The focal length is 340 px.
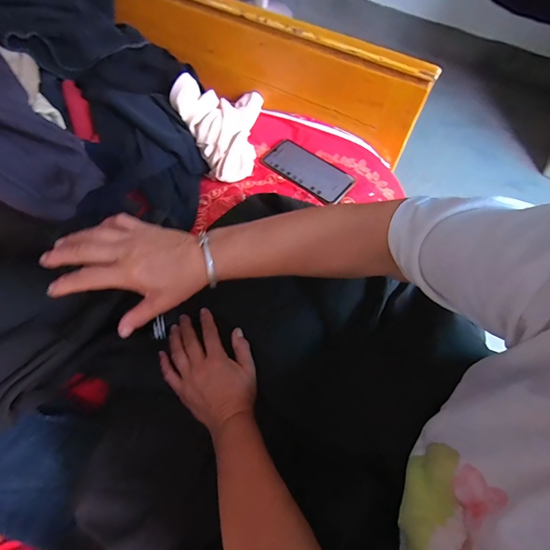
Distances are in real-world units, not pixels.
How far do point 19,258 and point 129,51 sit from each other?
43.2cm

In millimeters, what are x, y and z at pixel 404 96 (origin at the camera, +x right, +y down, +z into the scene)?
(201, -276, 528)

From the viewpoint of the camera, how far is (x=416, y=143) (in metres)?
1.383

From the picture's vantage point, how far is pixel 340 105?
0.592 m

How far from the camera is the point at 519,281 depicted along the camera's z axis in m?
0.232

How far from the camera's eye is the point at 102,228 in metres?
0.347

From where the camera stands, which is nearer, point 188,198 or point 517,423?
point 517,423

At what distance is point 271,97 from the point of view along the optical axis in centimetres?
64.5

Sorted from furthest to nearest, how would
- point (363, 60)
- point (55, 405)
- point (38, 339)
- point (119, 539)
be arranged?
point (363, 60) → point (55, 405) → point (38, 339) → point (119, 539)

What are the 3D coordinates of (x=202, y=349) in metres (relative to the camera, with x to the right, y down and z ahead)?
(-0.094, 0.096, 0.439)

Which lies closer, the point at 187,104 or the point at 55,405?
the point at 55,405

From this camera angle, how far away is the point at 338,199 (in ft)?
1.881

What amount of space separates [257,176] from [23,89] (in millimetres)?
372

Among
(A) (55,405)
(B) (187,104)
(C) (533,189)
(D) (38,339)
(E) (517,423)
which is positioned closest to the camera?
(E) (517,423)

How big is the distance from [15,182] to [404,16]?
6.820 ft

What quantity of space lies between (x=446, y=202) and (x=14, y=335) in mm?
424

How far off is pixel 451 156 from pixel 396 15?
958 mm

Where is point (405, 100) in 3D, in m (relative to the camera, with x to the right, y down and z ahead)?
(0.204, -0.272, 0.531)

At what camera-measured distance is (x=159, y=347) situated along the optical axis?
454mm

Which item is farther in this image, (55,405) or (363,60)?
(363,60)

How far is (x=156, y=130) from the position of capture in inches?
22.34

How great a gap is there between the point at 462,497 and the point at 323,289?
0.274 m

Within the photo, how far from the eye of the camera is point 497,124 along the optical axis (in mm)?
1419
